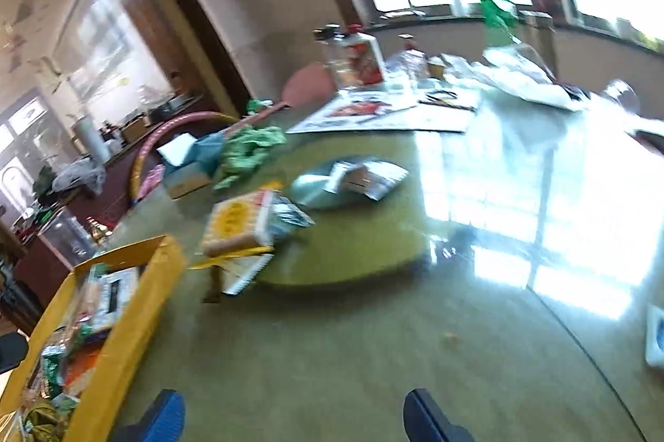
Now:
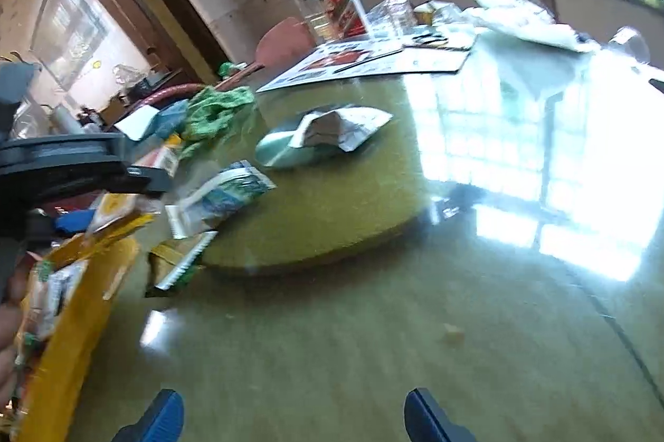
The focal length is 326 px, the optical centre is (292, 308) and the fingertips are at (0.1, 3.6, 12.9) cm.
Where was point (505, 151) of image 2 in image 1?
[504, 201]
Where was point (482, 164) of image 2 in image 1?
[479, 212]
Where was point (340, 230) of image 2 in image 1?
[366, 261]
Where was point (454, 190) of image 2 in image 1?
[456, 233]
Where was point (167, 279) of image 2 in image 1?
[232, 287]
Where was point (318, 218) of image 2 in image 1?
[345, 250]
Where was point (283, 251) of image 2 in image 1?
[317, 274]
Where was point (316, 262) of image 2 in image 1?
[346, 284]
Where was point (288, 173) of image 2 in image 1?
[321, 212]
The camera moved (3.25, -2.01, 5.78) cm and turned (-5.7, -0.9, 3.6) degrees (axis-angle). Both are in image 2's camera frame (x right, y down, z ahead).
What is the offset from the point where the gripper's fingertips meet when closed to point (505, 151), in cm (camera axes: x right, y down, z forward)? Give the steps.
In image 1: (504, 201)
Lens distortion: too large to triangulate
Estimated depth ≈ 18.0 cm
Right of the camera ≈ 15.7 cm
Down from the camera ≈ -11.5 cm
Offset = (right, down, depth) - fingertips = (15.7, -11.5, 18.0) - (0.1, 3.6, 12.9) = (15.6, -15.1, 5.1) cm
Would the fingertips close on that exact spot? no
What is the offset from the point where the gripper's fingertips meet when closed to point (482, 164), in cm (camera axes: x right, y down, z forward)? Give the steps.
In image 1: (479, 212)
Lens distortion: too large to triangulate
Estimated depth ≈ 18.4 cm
Right of the camera ≈ 13.3 cm
Down from the camera ≈ -10.1 cm
Offset = (right, down, depth) - fingertips = (13.3, -10.1, 18.4) - (0.1, 3.6, 12.9) = (13.2, -13.7, 5.5) cm
Would the fingertips close on that exact spot? no
